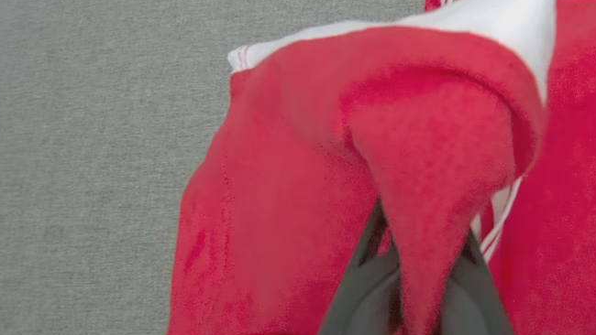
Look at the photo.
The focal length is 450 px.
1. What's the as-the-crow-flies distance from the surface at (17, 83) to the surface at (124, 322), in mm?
180
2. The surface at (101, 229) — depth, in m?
0.262
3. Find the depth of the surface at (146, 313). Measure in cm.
23.8
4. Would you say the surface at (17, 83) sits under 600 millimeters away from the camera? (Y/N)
Y
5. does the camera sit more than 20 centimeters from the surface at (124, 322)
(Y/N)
Y
